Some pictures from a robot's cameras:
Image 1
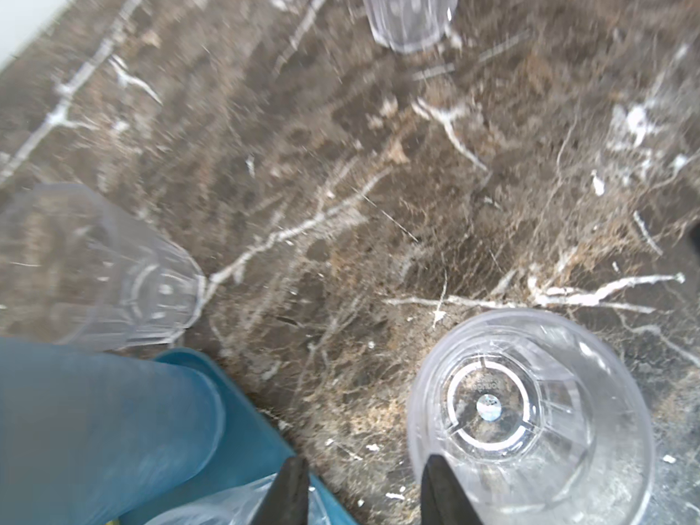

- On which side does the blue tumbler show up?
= left
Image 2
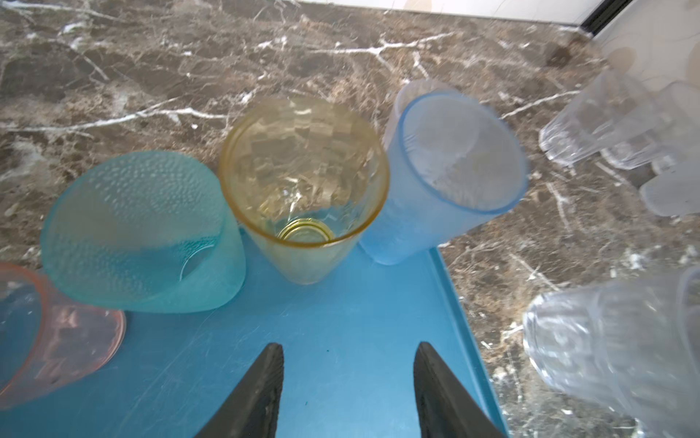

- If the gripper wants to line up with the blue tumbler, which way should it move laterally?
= left
